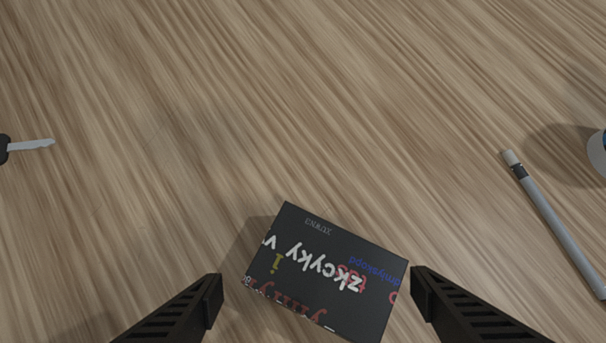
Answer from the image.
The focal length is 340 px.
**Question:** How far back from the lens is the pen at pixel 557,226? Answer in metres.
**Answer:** 0.243 m

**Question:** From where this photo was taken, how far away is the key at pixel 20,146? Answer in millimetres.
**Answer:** 249 mm

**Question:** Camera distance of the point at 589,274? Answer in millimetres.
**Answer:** 230 mm

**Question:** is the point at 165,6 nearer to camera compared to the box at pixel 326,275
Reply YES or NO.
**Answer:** NO

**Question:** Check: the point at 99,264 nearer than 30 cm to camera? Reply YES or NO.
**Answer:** YES

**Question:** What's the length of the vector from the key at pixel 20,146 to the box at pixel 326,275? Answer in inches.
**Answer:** 9.4 in

